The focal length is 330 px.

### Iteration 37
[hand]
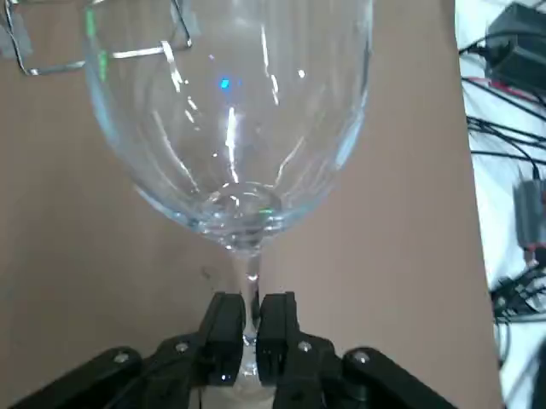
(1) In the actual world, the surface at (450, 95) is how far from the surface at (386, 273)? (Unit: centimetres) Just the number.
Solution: 31.0

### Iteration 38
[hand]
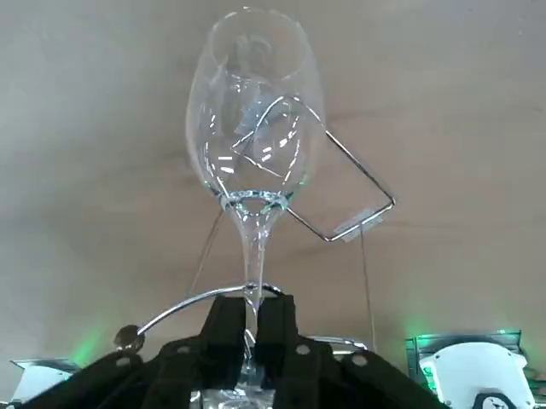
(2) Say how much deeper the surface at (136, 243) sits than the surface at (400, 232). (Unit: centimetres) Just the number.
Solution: 7.3
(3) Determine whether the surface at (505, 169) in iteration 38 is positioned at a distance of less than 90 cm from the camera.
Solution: yep
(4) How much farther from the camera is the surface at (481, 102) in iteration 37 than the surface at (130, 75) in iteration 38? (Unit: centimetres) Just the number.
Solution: 15.6
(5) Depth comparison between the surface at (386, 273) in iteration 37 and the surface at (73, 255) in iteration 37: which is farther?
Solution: surface at (386, 273) in iteration 37
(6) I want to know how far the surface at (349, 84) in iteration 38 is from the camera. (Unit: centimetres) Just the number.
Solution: 33.9
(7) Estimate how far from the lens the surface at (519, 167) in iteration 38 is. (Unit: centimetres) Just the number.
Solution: 37.8
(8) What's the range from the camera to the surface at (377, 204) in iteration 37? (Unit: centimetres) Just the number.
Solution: 41.0
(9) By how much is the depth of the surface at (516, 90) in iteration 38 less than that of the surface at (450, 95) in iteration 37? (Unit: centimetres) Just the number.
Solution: 17.7
